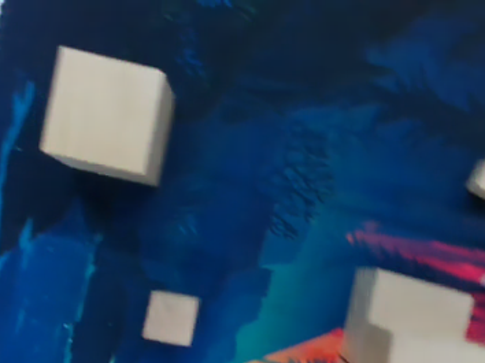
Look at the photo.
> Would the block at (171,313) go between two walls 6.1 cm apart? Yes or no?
Yes
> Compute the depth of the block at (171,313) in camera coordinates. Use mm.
390 mm
